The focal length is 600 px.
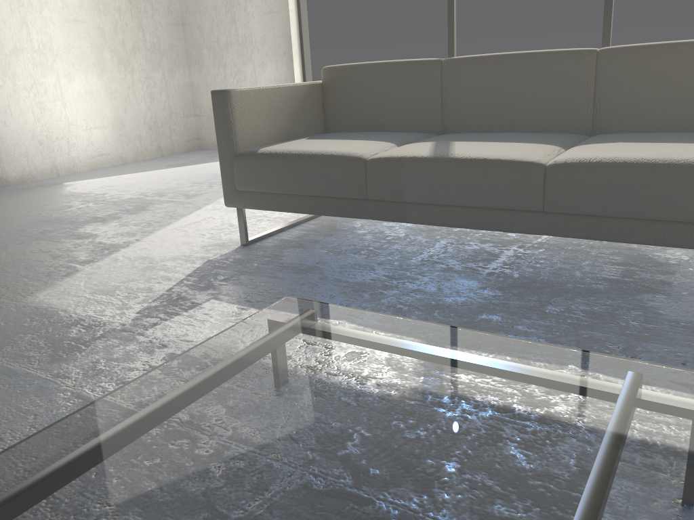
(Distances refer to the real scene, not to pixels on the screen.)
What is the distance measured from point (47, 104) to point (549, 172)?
3962mm

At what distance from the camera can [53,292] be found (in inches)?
76.8

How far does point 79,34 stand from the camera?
4511 millimetres

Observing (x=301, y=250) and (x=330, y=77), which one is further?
(x=330, y=77)

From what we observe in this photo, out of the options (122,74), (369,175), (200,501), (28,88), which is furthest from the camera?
(122,74)

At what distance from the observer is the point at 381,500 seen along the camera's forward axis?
65 cm

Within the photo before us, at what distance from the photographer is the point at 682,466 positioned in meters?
0.67

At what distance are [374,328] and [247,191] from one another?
1.31 m

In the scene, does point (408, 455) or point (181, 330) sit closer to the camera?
point (408, 455)

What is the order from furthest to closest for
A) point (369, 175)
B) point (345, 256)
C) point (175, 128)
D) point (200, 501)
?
point (175, 128) > point (345, 256) > point (369, 175) > point (200, 501)

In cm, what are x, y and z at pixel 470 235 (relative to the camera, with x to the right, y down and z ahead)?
(47, -9, 229)

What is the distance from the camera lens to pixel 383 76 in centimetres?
246

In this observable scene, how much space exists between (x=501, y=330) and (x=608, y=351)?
247 millimetres

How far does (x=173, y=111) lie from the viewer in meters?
5.34

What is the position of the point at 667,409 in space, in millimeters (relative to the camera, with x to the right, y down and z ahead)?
(415, 194, 779)

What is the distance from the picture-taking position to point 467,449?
2.37ft

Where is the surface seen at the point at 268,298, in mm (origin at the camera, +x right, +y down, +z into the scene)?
(-233, 114, 1787)

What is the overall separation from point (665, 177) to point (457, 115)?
39.5 inches

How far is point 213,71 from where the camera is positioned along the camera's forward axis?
526cm

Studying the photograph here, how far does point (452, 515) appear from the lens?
62cm

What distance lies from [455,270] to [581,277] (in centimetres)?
38

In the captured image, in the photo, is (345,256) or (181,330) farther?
(345,256)

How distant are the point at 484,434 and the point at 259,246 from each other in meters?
1.69
